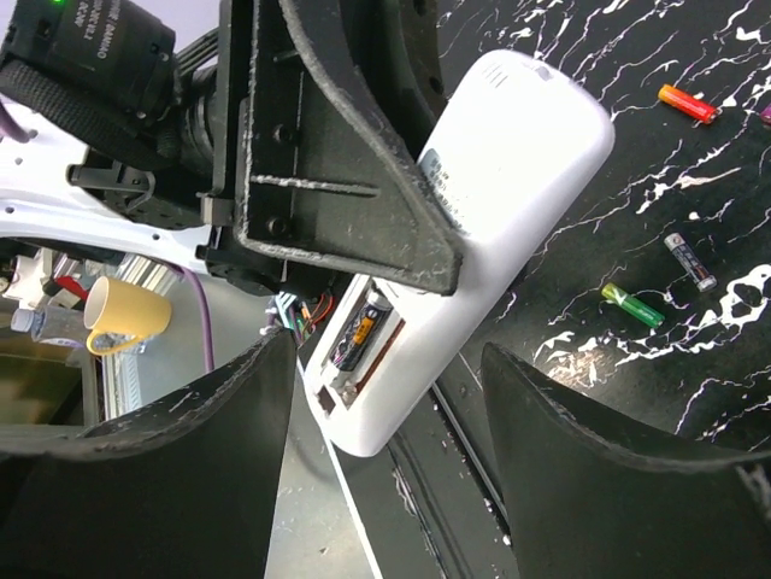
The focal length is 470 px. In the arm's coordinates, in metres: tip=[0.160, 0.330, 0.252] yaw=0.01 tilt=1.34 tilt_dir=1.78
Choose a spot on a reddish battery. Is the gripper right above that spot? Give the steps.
Reddish battery: pixel (678, 99)
Where the gripper would land: (384, 356)
Gap right in the picture ≈ 0.092 m
Gap up in the picture ≈ 0.214 m
Picture right, in the arm's axes = (cos(yaw), sin(yaw)) = (cos(0.01), sin(0.01)) = (1.000, 0.010)
Picture up, in the arm's axes = (-sin(yaw), cos(yaw)) = (-0.010, 1.000)
Move = gap right × picture right + gap up × picture up = 0.092 × (1.000, 0.010) + 0.214 × (-0.010, 1.000) = (0.090, 0.215) m
Target = tip + move = (0.160, 0.330) + (0.090, 0.215) = (0.250, 0.545) m
Length of the move = √(0.090² + 0.215²) = 0.233 m
Lined up (within 0.02 m)? 0.233 ≥ 0.02, so no
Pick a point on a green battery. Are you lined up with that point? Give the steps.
Green battery: pixel (614, 294)
Where the gripper would land: (384, 356)
Gap right in the picture ≈ 0.023 m
Gap up in the picture ≈ 0.086 m
Picture right, in the arm's axes = (cos(yaw), sin(yaw)) = (cos(0.01), sin(0.01)) = (1.000, 0.010)
Picture up, in the arm's axes = (-sin(yaw), cos(yaw)) = (-0.010, 1.000)
Move = gap right × picture right + gap up × picture up = 0.023 × (1.000, 0.010) + 0.086 × (-0.010, 1.000) = (0.022, 0.086) m
Target = tip + move = (0.160, 0.330) + (0.022, 0.086) = (0.182, 0.416) m
Length of the move = √(0.022² + 0.086²) = 0.089 m
Lined up (within 0.02 m)? 0.089 ≥ 0.02, so no
